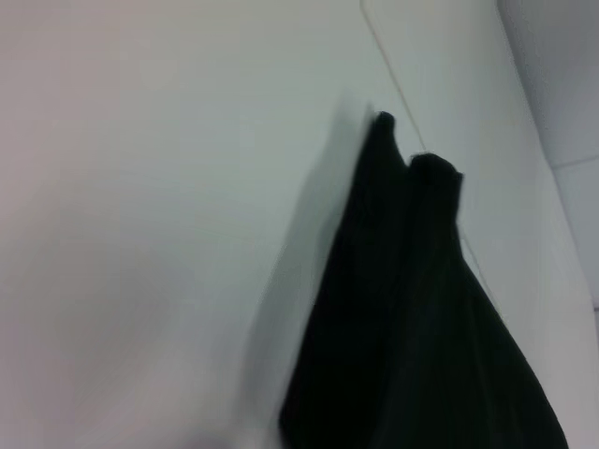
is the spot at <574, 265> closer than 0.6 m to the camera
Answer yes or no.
no
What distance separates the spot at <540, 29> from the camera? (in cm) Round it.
approximately 90 cm
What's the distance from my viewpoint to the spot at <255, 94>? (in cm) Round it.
approximately 24 cm
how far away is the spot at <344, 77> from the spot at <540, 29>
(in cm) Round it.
approximately 70 cm
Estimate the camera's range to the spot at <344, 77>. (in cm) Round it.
approximately 33 cm
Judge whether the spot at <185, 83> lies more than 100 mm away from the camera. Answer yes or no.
yes
